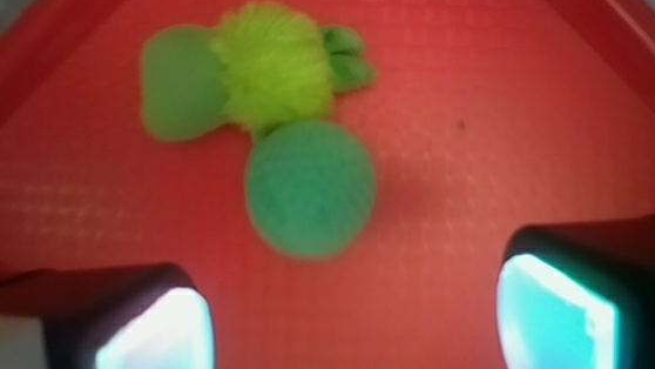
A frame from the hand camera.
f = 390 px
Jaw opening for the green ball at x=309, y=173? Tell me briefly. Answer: About 0.037 metres, judging by the image.
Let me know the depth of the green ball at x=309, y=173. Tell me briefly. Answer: Looks like 0.105 metres.
